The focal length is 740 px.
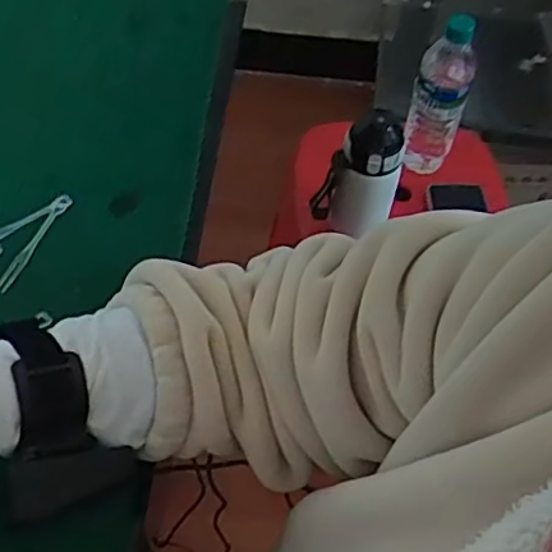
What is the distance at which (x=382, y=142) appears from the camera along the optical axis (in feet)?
2.67

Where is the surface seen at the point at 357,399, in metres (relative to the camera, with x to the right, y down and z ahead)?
(0.041, 0.062, 0.374)

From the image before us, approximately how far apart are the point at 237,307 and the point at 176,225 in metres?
0.73

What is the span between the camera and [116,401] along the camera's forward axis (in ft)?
1.30

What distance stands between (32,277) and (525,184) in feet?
2.96

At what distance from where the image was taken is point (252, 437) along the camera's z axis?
1.398 feet

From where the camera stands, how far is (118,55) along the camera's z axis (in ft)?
2.64

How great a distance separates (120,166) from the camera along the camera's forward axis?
3.282 ft

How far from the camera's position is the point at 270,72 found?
1.69m

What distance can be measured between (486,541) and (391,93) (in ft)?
4.29

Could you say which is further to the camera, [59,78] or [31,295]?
[31,295]

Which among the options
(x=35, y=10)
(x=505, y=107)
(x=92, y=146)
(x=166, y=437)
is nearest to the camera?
(x=166, y=437)

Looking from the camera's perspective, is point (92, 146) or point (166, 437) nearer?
point (166, 437)

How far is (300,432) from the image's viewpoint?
15.99 inches

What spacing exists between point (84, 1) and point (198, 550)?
0.54 metres

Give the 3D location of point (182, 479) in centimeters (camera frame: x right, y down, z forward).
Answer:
(-6.2, 13.5, 48.7)

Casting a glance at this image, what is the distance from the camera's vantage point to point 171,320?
0.41 metres

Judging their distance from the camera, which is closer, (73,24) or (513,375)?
(513,375)

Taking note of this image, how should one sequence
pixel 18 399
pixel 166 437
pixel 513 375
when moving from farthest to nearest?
1. pixel 166 437
2. pixel 18 399
3. pixel 513 375

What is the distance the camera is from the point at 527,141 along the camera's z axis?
3.730 ft

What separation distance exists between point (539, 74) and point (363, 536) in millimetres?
970

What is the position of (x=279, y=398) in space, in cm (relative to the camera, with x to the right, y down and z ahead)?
(0.2, 6.6, 39.6)

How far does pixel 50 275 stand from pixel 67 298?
0.163ft
